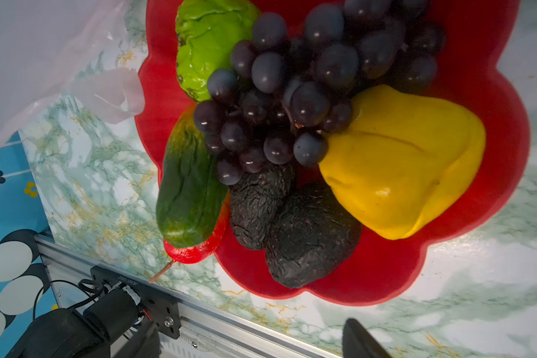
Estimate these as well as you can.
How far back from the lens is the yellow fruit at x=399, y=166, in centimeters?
about 11.0 cm

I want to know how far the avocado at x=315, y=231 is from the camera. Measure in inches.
about 6.4 in

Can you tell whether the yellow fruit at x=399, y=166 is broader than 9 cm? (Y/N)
N

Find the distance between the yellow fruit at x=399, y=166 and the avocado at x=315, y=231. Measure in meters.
about 0.066 m

